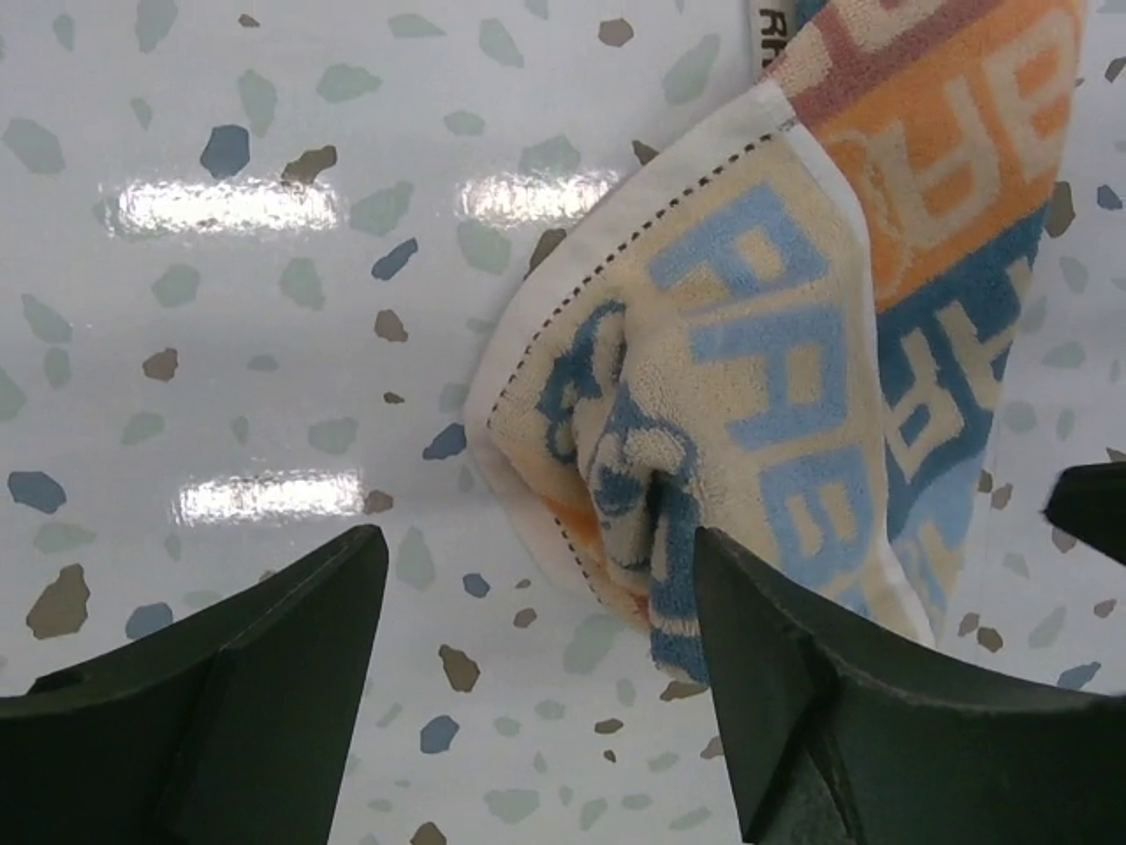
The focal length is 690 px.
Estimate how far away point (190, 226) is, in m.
0.193
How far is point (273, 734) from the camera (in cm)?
9.3
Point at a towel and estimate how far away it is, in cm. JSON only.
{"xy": [757, 351], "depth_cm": 17.6}
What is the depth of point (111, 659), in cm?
8.1
